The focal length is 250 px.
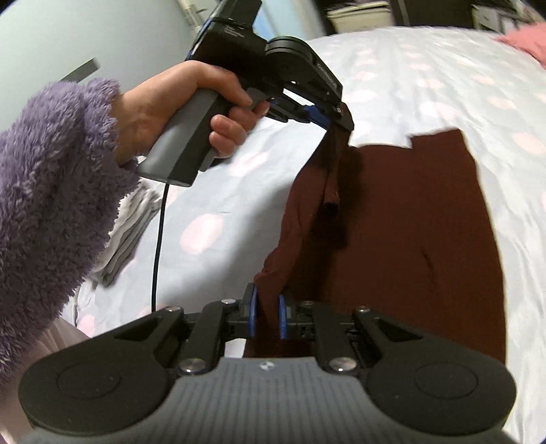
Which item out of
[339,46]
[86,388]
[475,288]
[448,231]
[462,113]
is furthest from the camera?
[339,46]

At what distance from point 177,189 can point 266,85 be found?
0.337m

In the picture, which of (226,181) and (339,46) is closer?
(226,181)

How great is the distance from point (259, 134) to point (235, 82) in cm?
33.2

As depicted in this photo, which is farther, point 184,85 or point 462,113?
point 462,113

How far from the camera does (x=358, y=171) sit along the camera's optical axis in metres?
0.319

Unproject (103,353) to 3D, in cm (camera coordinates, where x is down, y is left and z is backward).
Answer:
(3.3, 4.5, -5.3)

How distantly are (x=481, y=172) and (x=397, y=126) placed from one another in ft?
0.563

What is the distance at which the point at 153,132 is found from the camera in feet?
0.600

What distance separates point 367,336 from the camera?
7.0cm

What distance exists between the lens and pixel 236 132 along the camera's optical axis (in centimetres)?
21.0

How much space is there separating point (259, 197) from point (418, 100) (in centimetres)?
38.3

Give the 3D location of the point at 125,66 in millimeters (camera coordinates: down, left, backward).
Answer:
(-1154, 1000, -1310)

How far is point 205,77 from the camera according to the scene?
186mm

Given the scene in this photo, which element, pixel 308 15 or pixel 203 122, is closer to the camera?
pixel 203 122

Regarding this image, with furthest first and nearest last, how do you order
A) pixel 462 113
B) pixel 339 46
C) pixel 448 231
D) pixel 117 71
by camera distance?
pixel 117 71 > pixel 339 46 > pixel 462 113 > pixel 448 231

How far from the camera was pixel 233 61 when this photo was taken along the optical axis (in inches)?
7.62

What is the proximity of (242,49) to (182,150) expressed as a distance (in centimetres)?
10.4

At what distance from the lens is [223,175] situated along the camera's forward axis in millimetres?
459

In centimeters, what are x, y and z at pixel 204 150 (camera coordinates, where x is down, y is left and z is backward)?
(-6.8, 5.3, -20.3)

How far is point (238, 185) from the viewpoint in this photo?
0.418m

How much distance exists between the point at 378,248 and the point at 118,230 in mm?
409

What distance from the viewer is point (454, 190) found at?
24.4 cm
